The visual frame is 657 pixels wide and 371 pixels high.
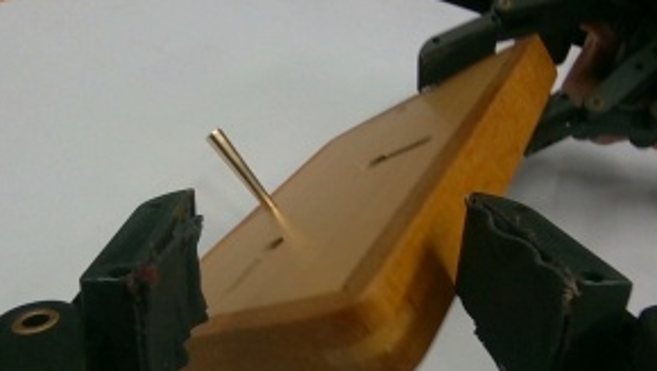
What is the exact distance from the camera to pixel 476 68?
0.21 meters

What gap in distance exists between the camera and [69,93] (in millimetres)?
288

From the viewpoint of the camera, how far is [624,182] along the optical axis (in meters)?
0.34

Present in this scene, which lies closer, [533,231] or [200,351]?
[533,231]

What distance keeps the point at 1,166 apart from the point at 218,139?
12.2cm

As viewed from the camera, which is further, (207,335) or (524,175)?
(524,175)

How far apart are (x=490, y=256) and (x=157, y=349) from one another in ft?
0.19

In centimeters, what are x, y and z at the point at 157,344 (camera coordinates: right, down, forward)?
(-2.7, 2.5, 7.3)

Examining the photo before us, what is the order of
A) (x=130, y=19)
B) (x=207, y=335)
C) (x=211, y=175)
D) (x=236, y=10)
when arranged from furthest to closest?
1. (x=236, y=10)
2. (x=130, y=19)
3. (x=211, y=175)
4. (x=207, y=335)

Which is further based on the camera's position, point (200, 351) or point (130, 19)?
point (130, 19)

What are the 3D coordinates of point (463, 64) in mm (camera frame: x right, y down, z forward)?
(59, -54, 229)

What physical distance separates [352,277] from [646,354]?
5.7cm

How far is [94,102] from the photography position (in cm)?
28.6

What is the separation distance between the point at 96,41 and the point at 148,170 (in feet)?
0.47

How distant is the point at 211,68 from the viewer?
340mm

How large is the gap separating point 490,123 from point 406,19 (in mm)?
351

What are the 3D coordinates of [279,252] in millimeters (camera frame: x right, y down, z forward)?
(-16, 22, 157)

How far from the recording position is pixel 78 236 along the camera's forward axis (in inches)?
8.33

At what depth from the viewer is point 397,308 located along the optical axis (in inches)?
4.07

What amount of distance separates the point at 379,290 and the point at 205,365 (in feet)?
0.23

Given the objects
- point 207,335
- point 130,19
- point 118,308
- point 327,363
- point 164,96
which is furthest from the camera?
point 130,19

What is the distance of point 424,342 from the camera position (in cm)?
10.0

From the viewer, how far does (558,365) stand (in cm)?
7.4
